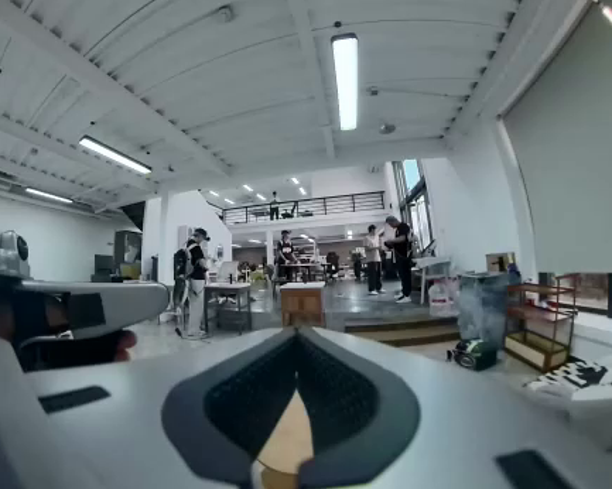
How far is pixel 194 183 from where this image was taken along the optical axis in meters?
3.736

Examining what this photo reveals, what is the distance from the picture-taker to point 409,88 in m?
1.890

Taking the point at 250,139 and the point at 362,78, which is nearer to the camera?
the point at 362,78

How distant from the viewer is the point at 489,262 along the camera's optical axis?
2.196 m

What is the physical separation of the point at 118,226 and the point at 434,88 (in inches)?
311.77

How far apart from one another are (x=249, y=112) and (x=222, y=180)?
172.7cm

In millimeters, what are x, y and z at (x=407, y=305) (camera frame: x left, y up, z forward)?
(-1643, -1011, 3270)

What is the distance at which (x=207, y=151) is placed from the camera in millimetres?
2906

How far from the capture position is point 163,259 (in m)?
3.762

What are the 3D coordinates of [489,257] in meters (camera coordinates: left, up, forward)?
(-2.289, -0.207, 2.223)

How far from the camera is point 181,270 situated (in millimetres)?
2869

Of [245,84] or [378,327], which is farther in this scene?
[378,327]

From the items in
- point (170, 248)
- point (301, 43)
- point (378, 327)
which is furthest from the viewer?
point (170, 248)

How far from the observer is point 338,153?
3.226 meters

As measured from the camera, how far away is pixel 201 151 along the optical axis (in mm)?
2777

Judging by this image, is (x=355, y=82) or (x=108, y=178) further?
(x=108, y=178)

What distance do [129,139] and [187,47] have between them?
1.879 meters

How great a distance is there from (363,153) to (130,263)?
5.758m

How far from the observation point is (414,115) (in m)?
2.369

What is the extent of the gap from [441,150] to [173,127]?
3940mm

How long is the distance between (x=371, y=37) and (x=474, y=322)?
2.898m

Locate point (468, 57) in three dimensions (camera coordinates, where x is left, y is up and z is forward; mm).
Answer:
(-1621, 1782, 1344)

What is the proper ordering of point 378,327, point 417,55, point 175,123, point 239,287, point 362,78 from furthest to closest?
point 239,287
point 378,327
point 175,123
point 362,78
point 417,55
